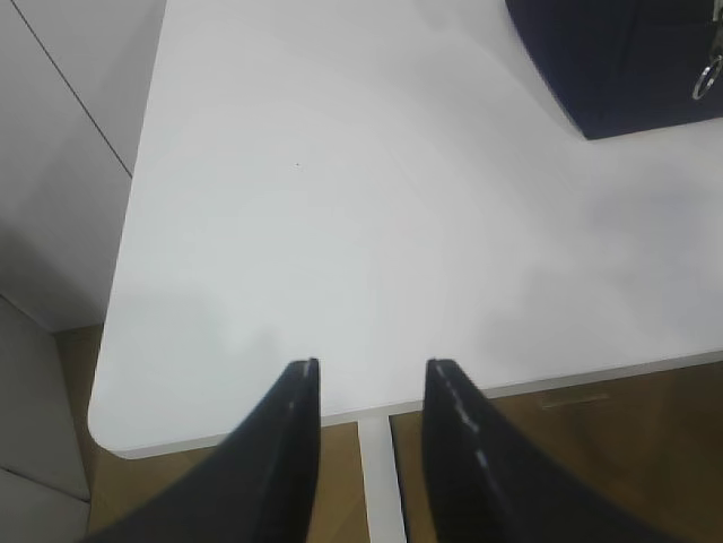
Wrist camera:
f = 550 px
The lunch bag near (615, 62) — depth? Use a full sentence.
From where the picture was taken, the lunch bag near (615, 62) is about 373 mm away.
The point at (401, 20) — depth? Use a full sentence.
From where the picture was taken, the point at (401, 20) is about 563 mm away.
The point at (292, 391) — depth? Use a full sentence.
From where the picture was taken, the point at (292, 391) is about 99 mm away.
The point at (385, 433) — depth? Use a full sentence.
From where the picture was taken, the point at (385, 433) is about 1306 mm away.
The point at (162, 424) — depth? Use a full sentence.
From where the picture was taken, the point at (162, 424) is about 344 mm away.
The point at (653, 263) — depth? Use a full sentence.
From where the picture was taken, the point at (653, 263) is about 361 mm away.
